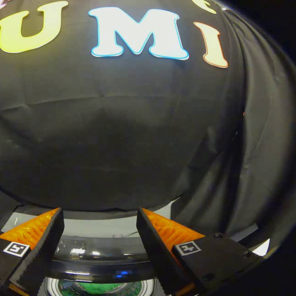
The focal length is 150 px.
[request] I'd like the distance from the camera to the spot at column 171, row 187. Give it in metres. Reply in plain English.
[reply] Along the camera's viewing axis, the spot at column 171, row 187 is 0.975 m out.
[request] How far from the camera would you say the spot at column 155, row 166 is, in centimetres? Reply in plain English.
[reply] The spot at column 155, row 166 has a depth from the camera of 79.1 cm.
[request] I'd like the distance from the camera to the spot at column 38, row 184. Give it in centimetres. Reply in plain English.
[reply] Looking through the camera, the spot at column 38, row 184 is about 65.2 cm away.
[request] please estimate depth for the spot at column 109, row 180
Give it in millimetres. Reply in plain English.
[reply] From the lens, the spot at column 109, row 180 is about 756 mm away.
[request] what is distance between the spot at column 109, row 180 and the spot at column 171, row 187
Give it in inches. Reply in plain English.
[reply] The Euclidean distance from the spot at column 109, row 180 to the spot at column 171, row 187 measures 17.2 in.
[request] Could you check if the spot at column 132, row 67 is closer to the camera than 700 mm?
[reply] Yes.
